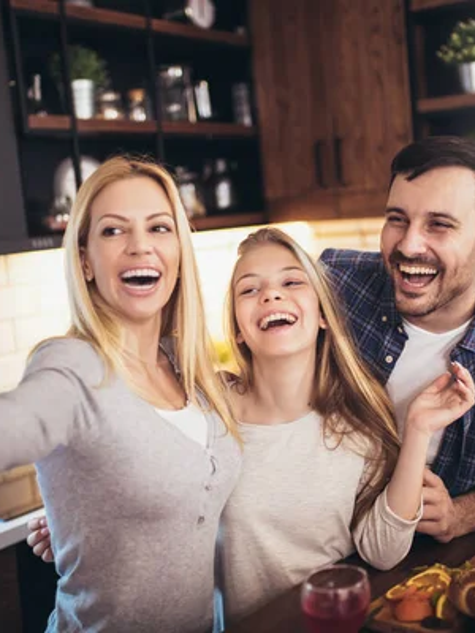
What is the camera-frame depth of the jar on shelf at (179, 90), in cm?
298.3
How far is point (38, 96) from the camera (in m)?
2.51
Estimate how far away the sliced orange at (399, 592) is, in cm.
114.4
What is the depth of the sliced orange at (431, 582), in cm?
116.0
